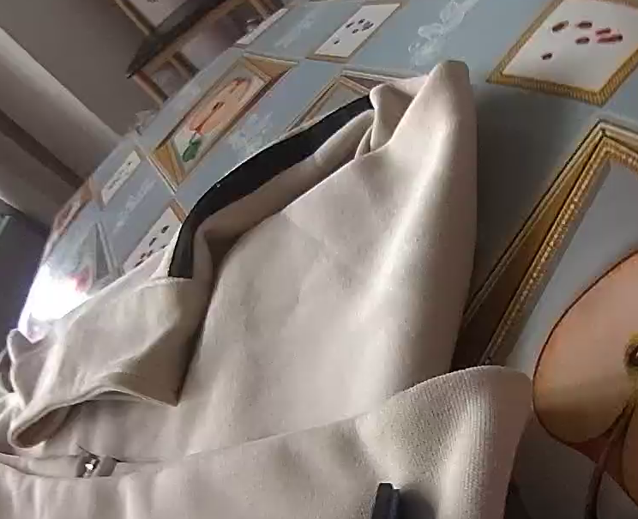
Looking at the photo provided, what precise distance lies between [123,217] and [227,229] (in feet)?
0.836

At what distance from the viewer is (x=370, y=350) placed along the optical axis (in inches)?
6.24

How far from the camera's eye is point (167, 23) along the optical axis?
1347mm

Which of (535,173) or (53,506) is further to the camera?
(53,506)

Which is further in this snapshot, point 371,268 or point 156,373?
point 156,373

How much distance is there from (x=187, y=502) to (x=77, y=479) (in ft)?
0.391

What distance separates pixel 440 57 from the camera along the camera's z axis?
0.266 metres

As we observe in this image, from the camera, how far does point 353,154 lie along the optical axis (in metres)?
0.227

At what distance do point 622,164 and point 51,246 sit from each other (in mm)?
599

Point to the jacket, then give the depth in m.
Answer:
(309,289), 0.198 m

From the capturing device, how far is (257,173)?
0.786 ft

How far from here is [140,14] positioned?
4.809 ft

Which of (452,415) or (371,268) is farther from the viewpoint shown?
(371,268)

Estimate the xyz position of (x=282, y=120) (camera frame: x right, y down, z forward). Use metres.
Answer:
(-0.028, -0.095, 0.353)

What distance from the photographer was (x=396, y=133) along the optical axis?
0.205 metres

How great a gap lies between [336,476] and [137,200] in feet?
1.220

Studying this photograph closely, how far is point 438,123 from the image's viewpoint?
0.184m

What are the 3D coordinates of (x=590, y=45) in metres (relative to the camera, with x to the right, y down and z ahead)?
(0.106, -0.097, 0.191)
